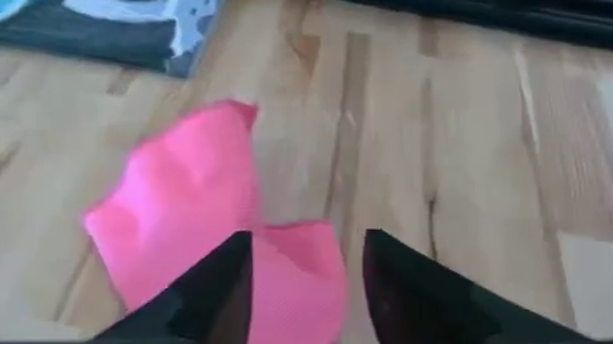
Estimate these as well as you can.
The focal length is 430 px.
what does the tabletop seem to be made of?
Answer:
it looks like wood, with planks or strips of varying tones.
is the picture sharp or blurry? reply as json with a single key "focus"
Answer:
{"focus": "blurry"}
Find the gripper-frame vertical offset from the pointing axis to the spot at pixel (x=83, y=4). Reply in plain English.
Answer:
Approximately 67 millimetres up.
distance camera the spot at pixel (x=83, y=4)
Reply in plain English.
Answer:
Depth: 376 millimetres.
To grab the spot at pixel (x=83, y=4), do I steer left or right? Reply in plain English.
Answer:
My answer: left.
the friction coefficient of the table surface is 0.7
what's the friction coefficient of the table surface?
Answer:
it's 0.7
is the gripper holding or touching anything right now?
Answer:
its fingers are open with nothing clearly gripped between them, though one overlaps the pink item in view and it's hard to tell if they're touching.
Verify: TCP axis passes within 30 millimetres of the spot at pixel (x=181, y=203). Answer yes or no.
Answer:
No.
